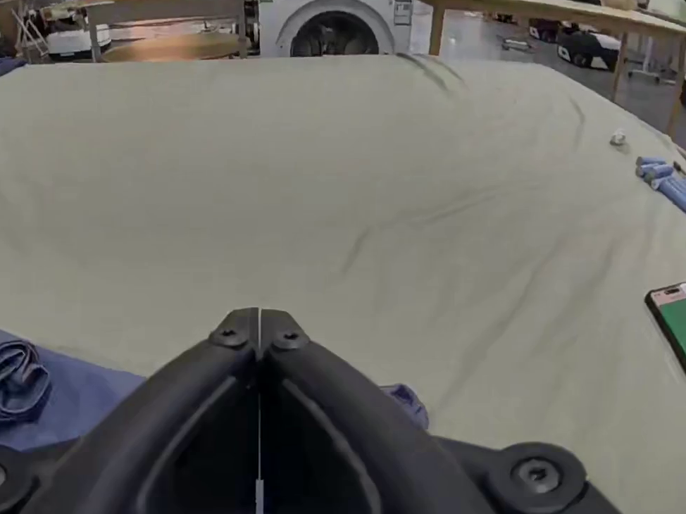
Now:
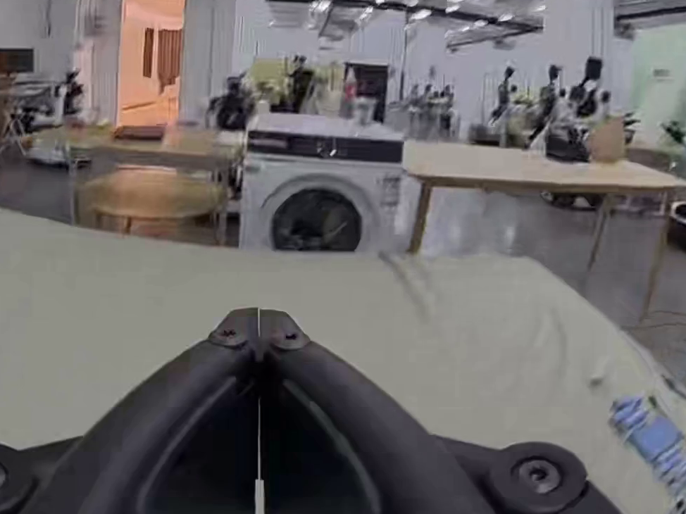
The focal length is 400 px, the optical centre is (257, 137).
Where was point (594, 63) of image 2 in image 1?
out of view
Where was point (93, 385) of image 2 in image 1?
[130, 144]
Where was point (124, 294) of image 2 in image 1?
[154, 91]
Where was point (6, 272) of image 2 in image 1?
[40, 95]
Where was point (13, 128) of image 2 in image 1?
[28, 32]
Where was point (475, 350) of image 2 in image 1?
[494, 111]
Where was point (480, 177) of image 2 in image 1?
out of view
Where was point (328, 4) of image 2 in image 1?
out of view
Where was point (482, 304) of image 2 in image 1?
[497, 85]
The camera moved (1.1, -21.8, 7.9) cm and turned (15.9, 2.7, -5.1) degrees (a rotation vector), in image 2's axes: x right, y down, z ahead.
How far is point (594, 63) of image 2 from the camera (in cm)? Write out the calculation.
Match in image 1: out of view, so can't triangulate
Estimated depth ≈ 318.5 cm
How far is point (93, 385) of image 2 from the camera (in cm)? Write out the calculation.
Match in image 1: (130, 144)
Lens distortion: too large to triangulate
Estimated depth ≈ 49.7 cm
